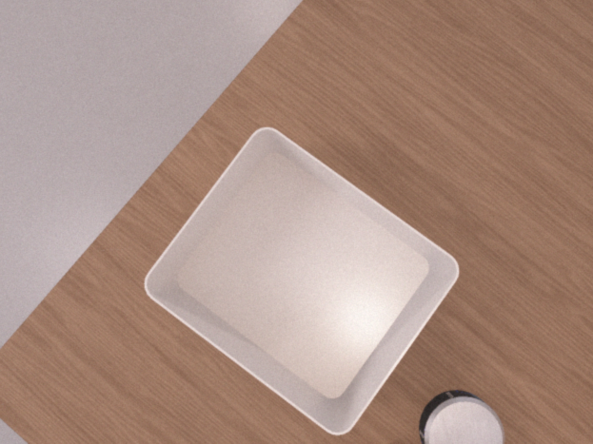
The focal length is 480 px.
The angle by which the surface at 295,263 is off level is 0°.
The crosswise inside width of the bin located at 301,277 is 19.4 centimeters.
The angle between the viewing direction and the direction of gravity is 4°.
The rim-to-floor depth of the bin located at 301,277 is 10.5 centimeters.
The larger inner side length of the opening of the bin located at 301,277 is 23.2 centimeters.
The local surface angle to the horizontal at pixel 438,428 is 0°.
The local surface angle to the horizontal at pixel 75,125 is 0°.
